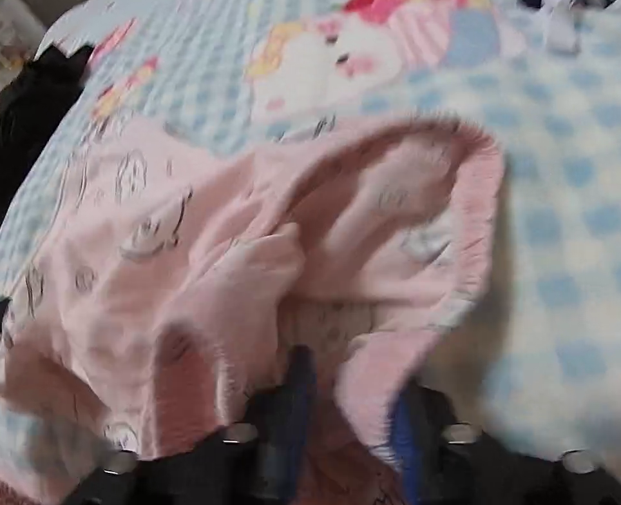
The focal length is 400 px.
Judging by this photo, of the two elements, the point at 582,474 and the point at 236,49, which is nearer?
the point at 582,474

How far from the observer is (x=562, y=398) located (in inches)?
4.46

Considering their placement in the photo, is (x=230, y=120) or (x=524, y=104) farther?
(x=230, y=120)

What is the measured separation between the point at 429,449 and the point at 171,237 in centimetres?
14.6

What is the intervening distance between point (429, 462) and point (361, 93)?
20.9cm

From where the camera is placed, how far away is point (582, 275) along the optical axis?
128mm

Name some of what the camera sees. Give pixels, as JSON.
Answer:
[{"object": "pink garment", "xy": [245, 250]}]

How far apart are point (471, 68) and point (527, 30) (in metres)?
0.058

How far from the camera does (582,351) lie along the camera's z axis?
0.116 meters

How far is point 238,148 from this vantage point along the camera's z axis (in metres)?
0.250

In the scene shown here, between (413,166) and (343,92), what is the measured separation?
0.104 meters

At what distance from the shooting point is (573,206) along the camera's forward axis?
142 millimetres

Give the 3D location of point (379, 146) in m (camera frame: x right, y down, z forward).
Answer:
(0.028, -0.044, 0.159)

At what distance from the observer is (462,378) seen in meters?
0.135

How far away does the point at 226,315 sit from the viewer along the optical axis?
0.113m

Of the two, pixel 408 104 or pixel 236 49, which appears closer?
pixel 408 104

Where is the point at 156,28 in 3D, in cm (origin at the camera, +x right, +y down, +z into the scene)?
(-25.9, -36.3, 53.9)

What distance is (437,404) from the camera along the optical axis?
0.090 metres
